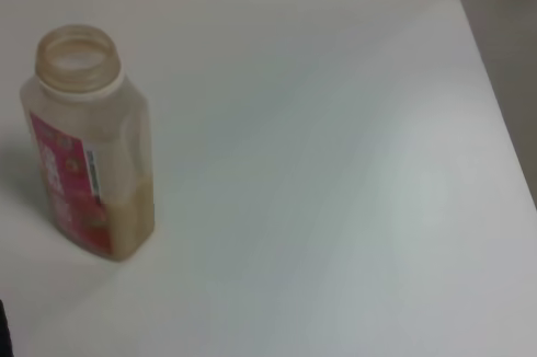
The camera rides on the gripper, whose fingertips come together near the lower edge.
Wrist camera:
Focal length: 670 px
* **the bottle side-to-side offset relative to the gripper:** 9 centimeters left
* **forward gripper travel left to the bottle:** 22 centimeters
